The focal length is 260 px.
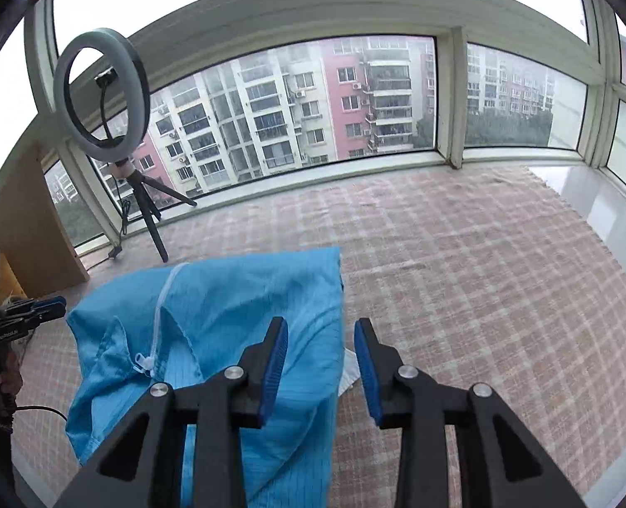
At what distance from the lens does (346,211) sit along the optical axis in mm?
453

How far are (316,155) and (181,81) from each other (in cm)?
33.6

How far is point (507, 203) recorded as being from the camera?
1.296 ft

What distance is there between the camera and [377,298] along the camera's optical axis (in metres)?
0.32

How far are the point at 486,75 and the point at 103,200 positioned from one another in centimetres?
98.9

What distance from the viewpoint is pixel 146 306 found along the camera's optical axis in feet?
0.70

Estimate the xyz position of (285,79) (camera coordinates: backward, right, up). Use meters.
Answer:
(-0.411, -0.055, 0.335)

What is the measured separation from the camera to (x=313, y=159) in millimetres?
542

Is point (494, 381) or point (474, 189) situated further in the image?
point (474, 189)

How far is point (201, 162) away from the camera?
1.681 feet

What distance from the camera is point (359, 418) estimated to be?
21.6 cm

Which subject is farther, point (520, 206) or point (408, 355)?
point (520, 206)

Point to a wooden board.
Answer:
(33, 213)

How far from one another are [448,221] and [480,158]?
0.29m

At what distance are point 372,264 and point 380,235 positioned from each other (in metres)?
0.06

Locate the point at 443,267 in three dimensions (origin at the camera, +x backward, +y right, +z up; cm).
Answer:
(-32.7, 18.1, -1.9)

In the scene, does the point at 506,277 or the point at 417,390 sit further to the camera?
the point at 506,277

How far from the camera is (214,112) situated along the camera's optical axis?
1.440ft

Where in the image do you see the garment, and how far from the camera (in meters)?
(245,296), 0.201 meters
